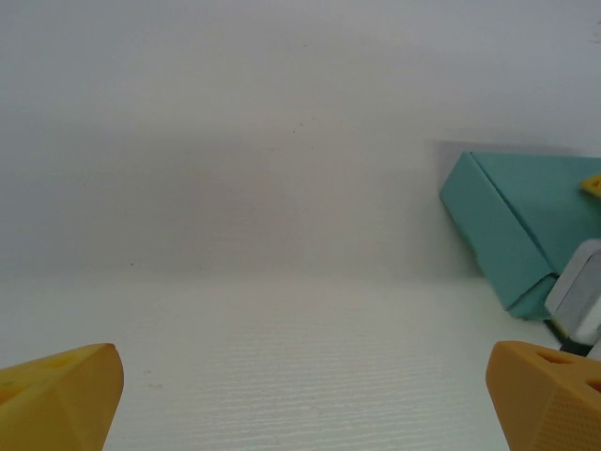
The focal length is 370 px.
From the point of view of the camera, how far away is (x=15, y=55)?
0.237m

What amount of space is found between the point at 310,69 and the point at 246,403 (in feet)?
0.785

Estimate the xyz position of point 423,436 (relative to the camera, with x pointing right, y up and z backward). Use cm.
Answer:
(7.7, -13.0, -22.5)

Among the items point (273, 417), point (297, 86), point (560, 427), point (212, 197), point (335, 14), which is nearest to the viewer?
point (560, 427)

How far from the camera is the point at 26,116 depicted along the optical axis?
228mm

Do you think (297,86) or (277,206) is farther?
(297,86)

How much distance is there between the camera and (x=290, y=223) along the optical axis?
0.247 meters

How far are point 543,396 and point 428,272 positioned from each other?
0.625 feet

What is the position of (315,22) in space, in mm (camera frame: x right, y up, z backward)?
(15, 167, -300)

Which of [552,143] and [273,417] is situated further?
[552,143]

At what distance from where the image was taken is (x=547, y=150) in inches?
12.43

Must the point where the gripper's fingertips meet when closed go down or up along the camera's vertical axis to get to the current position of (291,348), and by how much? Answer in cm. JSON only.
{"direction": "down", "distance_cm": 4.0}

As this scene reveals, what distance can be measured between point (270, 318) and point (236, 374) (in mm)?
38

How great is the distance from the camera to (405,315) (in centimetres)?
24.6

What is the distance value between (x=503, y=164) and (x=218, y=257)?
0.613ft

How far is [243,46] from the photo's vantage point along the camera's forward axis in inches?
10.96

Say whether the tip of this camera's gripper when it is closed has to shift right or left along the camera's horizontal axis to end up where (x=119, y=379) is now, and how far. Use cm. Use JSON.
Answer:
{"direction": "left", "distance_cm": 4.7}

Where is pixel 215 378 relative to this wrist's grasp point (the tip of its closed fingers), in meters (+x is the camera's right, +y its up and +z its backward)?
(-0.049, -0.053, -0.117)

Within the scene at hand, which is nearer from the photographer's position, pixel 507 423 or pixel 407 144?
pixel 507 423

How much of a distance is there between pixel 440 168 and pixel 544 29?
210 mm

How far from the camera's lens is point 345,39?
0.989ft

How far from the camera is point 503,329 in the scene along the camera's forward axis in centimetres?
25.8

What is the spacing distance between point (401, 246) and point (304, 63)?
159mm

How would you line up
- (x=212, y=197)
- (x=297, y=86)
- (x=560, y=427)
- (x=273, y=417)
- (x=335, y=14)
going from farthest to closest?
(x=335, y=14)
(x=297, y=86)
(x=212, y=197)
(x=273, y=417)
(x=560, y=427)

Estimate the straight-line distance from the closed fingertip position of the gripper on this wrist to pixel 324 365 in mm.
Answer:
143

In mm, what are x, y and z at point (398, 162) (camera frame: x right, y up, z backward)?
(77, 48, -279)

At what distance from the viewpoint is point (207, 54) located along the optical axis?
26.9cm
